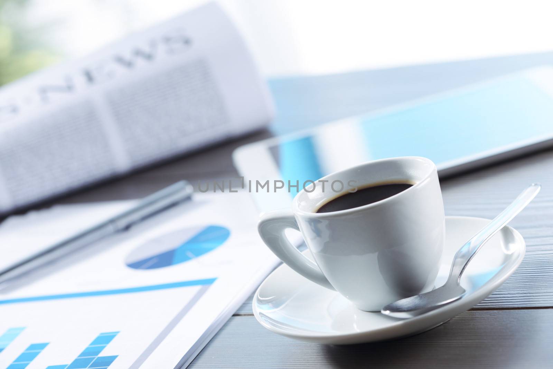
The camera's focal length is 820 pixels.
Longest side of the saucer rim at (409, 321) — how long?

Probably 11.1 cm.

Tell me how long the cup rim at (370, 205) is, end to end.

Roughly 6.5 cm at its longest.

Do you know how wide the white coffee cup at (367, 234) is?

6.6 cm wide.

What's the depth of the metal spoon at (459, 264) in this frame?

I'd say 37.5 cm.

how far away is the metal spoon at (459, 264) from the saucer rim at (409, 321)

5.2 cm

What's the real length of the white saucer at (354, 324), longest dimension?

That's around 12.4 cm.

